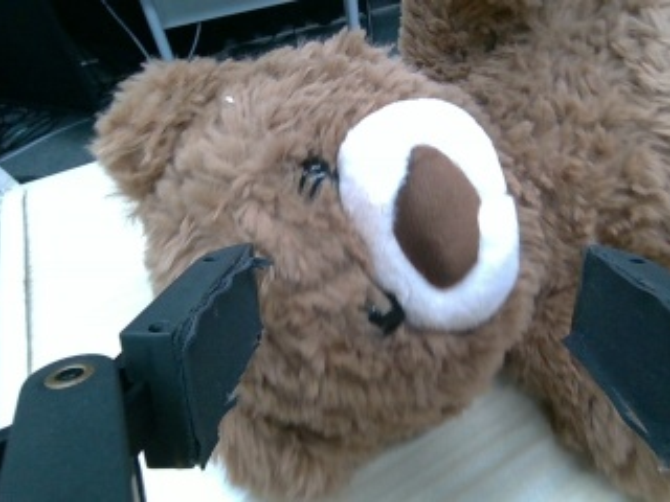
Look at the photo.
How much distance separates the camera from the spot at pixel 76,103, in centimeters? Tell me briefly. The distance from the camera to the spot at pixel 76,103 is 179.8 cm.
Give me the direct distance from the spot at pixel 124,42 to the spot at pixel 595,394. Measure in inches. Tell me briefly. Between the spot at pixel 124,42 and the spot at pixel 595,394, the distance is 81.5 in.
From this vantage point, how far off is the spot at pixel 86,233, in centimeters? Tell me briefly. Seen from the camera, the spot at pixel 86,233 lies at a depth of 28.4 cm.
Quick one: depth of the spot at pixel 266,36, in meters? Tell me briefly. The distance between the lens and the spot at pixel 266,36 is 2.229 m.
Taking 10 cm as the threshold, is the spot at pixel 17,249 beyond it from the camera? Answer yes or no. Yes.
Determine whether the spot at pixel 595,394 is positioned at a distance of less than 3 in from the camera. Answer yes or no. No.
